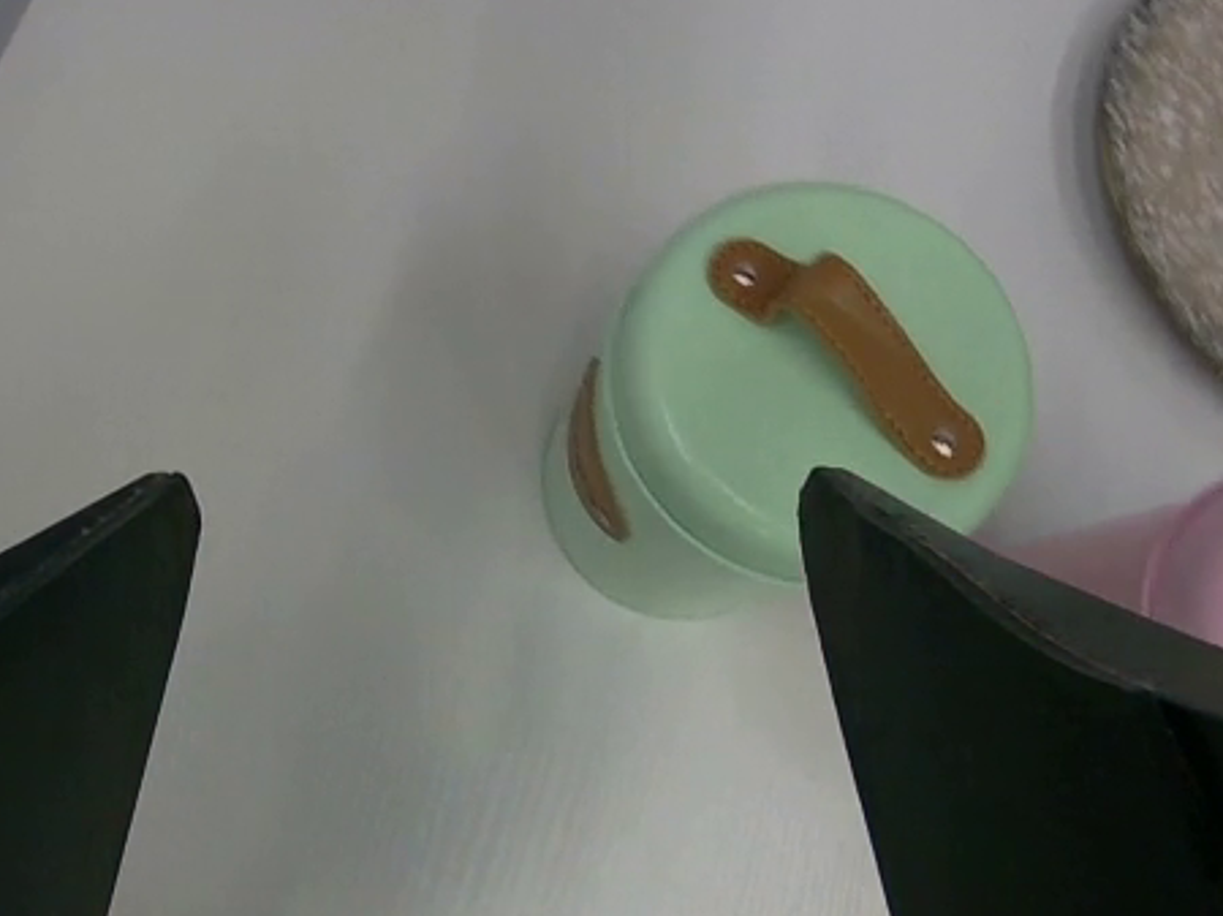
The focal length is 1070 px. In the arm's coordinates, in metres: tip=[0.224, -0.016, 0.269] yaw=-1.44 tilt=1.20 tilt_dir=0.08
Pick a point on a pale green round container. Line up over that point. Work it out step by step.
Pale green round container: at (705, 414)
Going straight down, the gripper lands at: (422, 640)
Offset right in the picture ~ 0.062 m
Offset up in the picture ~ 0.042 m
Picture right, in the arm's axes = (cos(yaw), sin(yaw)) = (cos(-1.44), sin(-1.44)) = (0.130, -0.991)
Picture up, in the arm's axes = (-sin(yaw), cos(yaw)) = (0.991, 0.130)
Move = offset right * picture right + offset up * picture up = 0.062 * (0.130, -0.991) + 0.042 * (0.991, 0.130) = (0.050, -0.056) m
New position = tip + move = (0.224, -0.016) + (0.050, -0.056) = (0.274, -0.072) m
Length of the move = sqrt(0.050**2 + (-0.056)**2) = 0.075 m
Lined up to begin with (within 0.02 m)? 0.075 >= 0.02, so no
